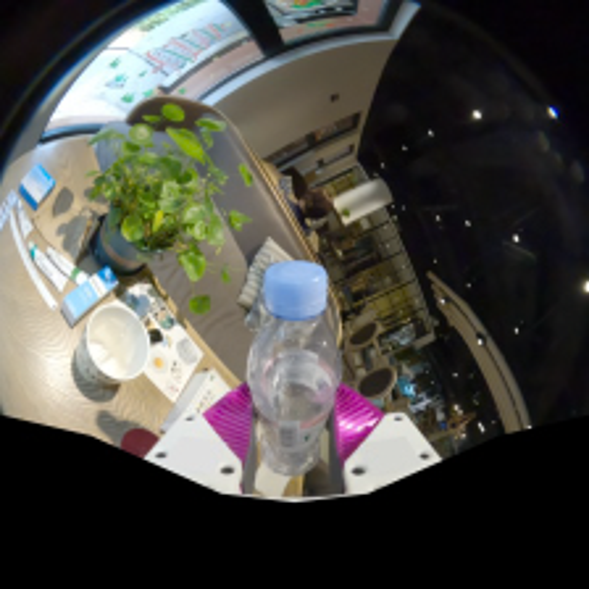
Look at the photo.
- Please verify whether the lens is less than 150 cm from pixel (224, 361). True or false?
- true
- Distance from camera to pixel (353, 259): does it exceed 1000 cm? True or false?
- false
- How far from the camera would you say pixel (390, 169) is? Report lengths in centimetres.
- ~425.9 cm
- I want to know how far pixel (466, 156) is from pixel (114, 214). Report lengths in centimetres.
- ~335.9 cm
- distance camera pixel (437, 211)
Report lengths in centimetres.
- ~341.7 cm
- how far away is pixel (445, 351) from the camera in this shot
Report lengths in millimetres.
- ~5128 mm
